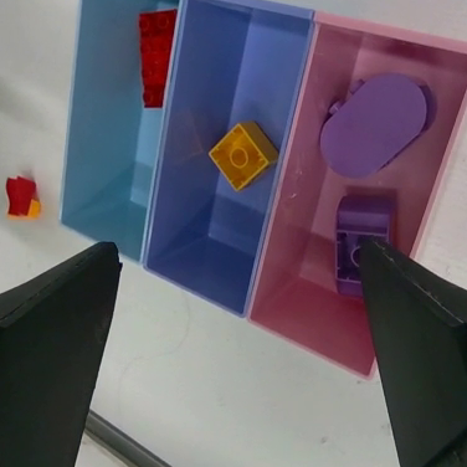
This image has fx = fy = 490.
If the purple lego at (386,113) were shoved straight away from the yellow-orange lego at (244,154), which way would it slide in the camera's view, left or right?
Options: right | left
right

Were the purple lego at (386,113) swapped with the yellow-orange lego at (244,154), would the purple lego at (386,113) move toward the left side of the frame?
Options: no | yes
yes

